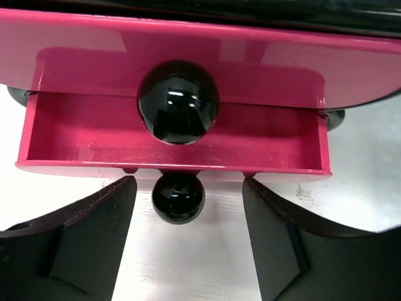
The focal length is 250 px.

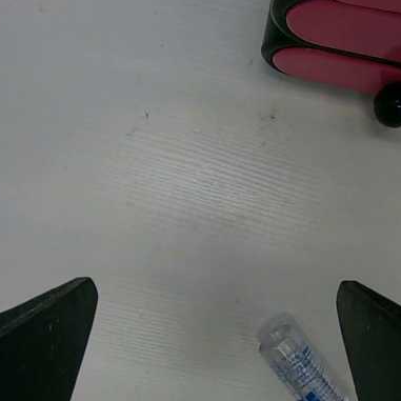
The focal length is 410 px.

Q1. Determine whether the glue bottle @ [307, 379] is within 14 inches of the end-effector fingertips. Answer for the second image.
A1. Yes

